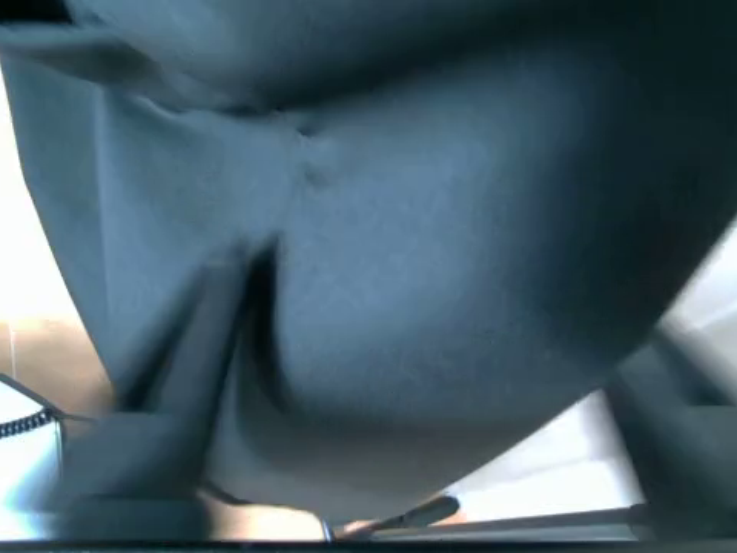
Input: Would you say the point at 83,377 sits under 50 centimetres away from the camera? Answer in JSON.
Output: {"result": false}
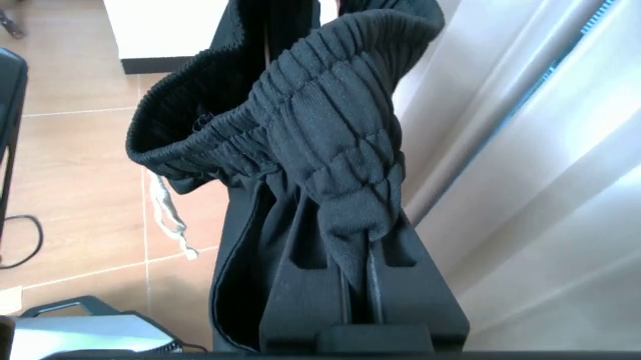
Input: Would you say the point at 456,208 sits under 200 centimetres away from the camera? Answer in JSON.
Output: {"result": true}
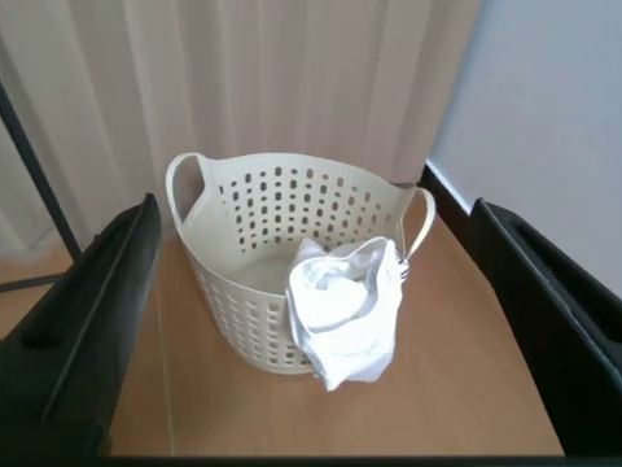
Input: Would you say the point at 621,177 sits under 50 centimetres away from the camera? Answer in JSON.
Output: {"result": false}
